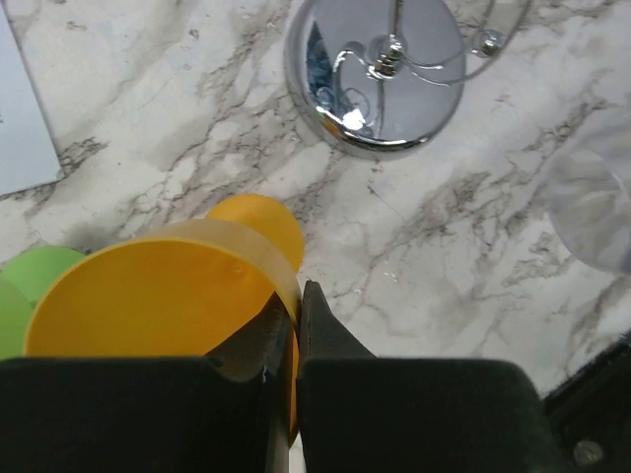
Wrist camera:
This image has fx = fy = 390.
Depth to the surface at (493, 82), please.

0.337 metres

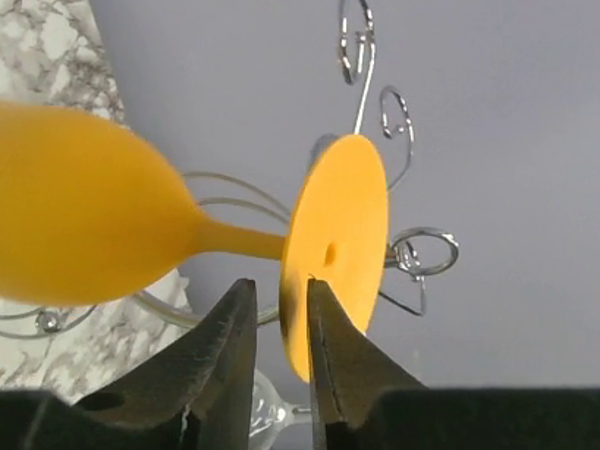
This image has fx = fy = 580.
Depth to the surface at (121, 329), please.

0.642 metres

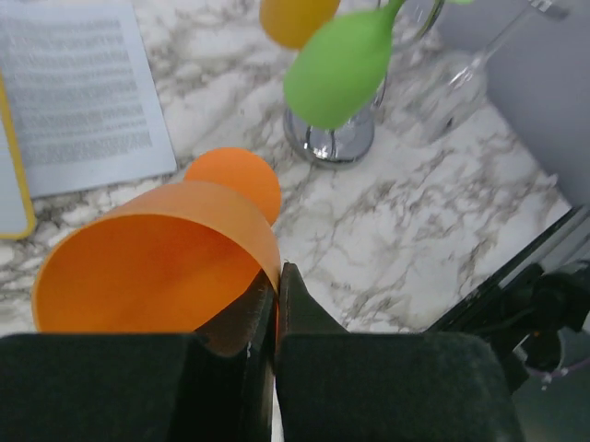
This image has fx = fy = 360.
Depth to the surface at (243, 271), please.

0.180 metres

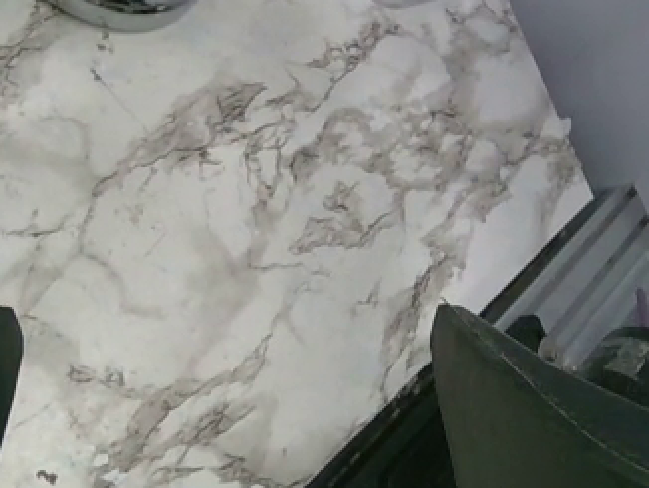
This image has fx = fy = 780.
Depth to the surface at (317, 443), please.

0.448 metres

